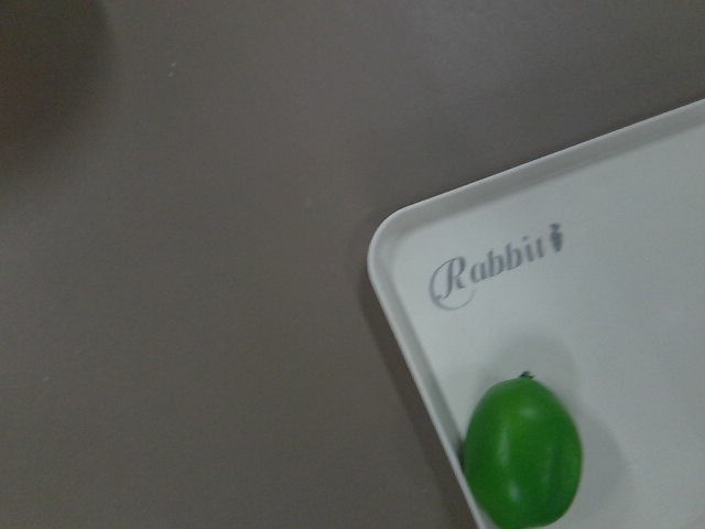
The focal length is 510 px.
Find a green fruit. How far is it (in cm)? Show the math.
Location: (522, 452)
Endpoints: (466, 476), (577, 432)
Size in the image = √((577 − 466)² + (476 − 432)²) = 119 px
Real size ≈ 5.6 cm
Depth = focal length × real size / size in the image = 510 × 5.6 / 119 = 24.0 cm
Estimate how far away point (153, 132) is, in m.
0.308
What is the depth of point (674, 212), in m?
0.305
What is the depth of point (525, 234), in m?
0.299
